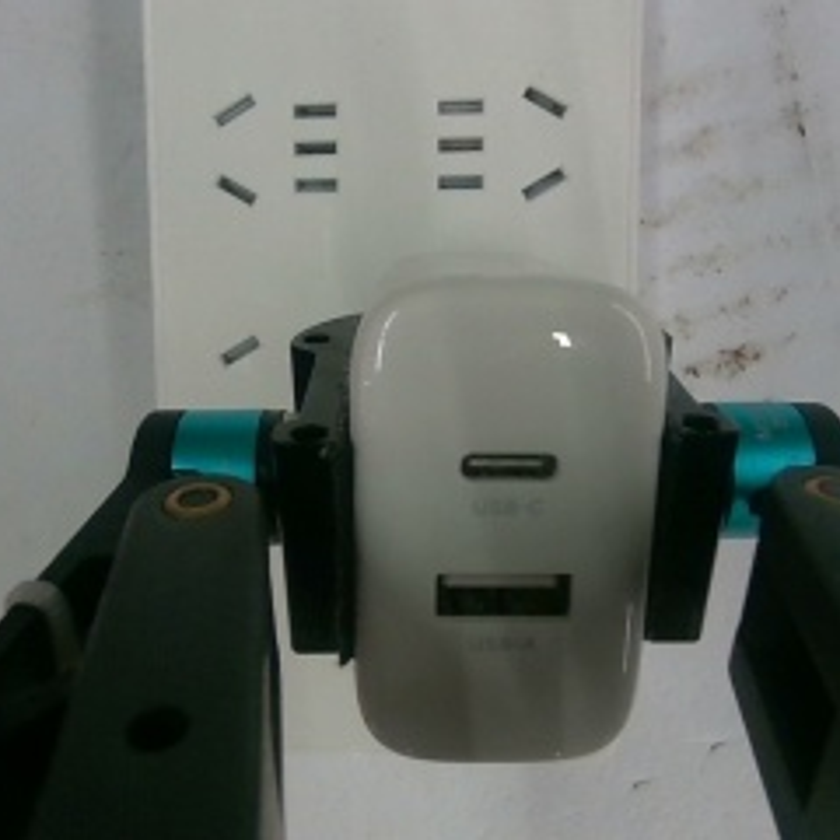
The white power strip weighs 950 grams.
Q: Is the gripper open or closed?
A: Closed around an object
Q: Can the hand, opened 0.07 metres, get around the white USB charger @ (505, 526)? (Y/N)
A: Y
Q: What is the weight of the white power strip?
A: 950 grams
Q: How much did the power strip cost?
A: I can't tell the power strip's price from a photo.
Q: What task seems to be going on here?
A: The gripper seems to be plugging a charger into a power strip or unplugging it.
